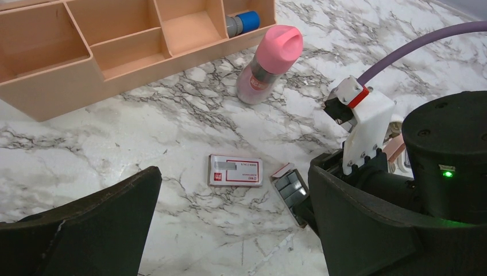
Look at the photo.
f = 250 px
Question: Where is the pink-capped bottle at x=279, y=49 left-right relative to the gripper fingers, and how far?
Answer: 4 cm right

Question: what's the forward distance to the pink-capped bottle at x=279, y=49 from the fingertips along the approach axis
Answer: 14 cm

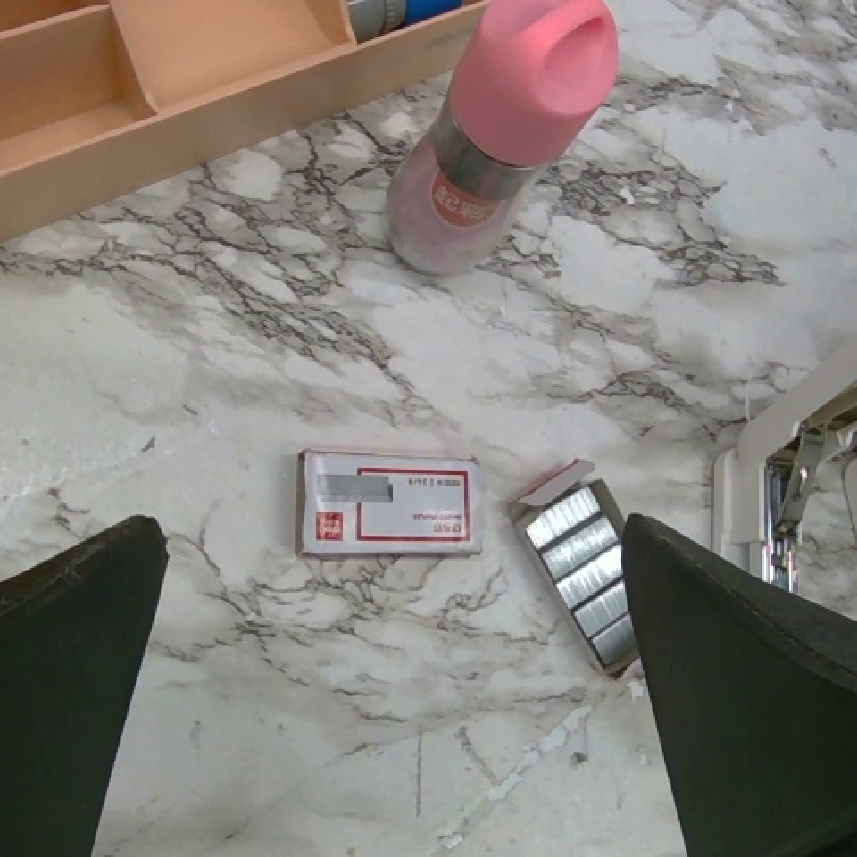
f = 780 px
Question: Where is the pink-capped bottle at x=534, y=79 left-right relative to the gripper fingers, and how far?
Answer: 4 cm right

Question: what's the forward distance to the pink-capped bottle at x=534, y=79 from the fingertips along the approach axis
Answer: 12 cm

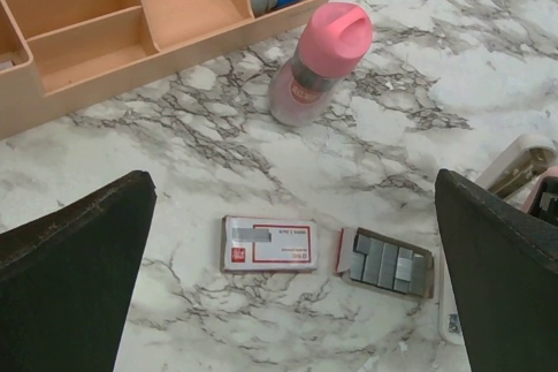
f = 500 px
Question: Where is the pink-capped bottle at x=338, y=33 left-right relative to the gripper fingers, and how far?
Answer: 2 cm right

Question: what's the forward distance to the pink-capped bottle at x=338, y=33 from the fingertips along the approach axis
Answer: 15 cm

